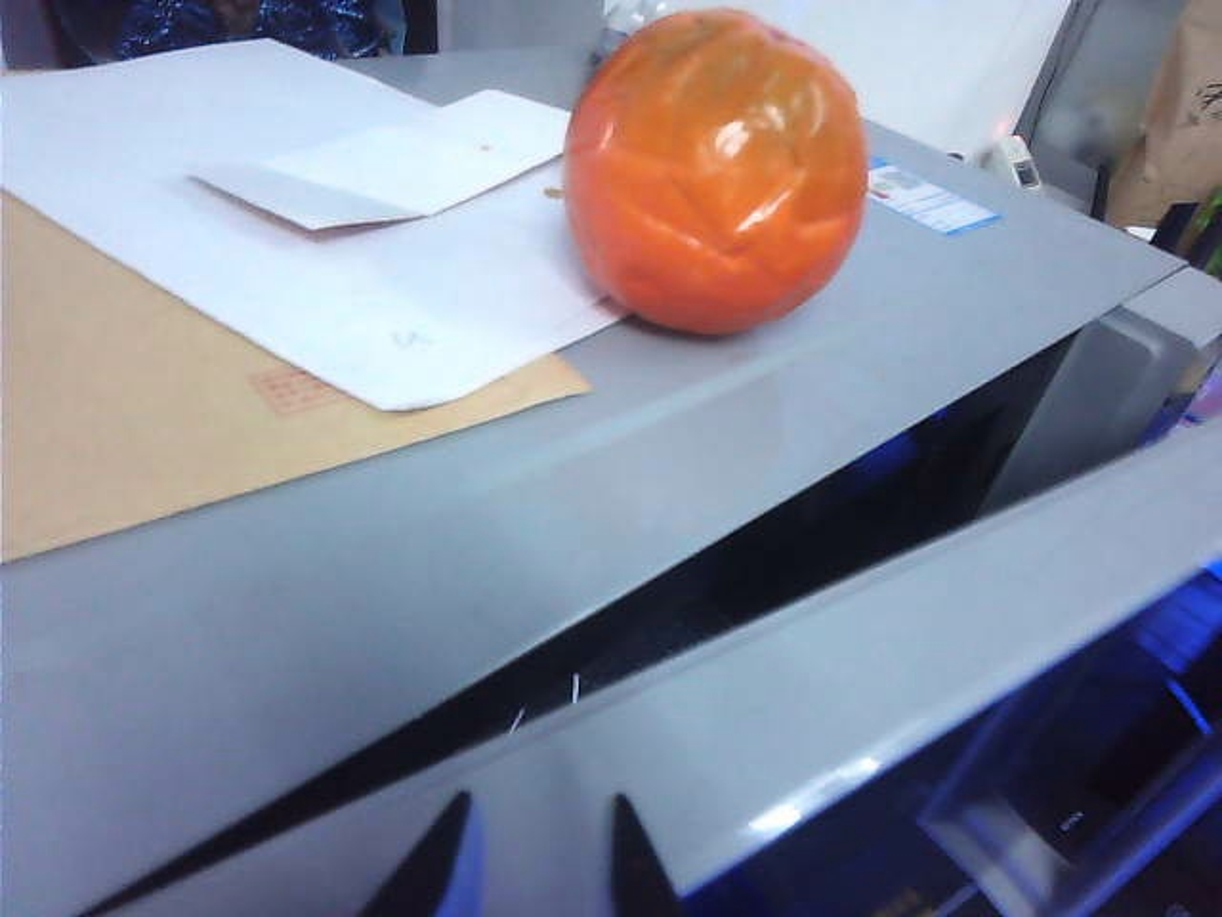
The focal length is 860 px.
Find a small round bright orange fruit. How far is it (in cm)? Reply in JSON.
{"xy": [711, 170], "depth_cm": 18.6}
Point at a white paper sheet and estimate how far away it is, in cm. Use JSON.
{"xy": [365, 251], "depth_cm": 23.2}
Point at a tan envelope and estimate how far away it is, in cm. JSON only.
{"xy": [155, 402], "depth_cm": 17.1}
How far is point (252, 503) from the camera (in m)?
0.157
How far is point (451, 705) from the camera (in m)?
0.136
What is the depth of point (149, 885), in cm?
10.9
